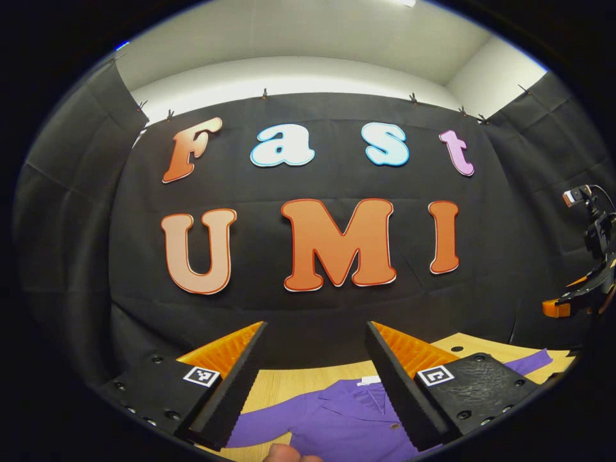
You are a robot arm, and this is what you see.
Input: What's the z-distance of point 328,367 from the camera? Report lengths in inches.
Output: 25.7
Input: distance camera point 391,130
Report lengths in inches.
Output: 29.6
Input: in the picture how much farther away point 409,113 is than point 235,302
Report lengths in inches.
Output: 4.6
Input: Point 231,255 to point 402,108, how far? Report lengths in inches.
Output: 42.9
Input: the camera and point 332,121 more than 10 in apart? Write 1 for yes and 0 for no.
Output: 1
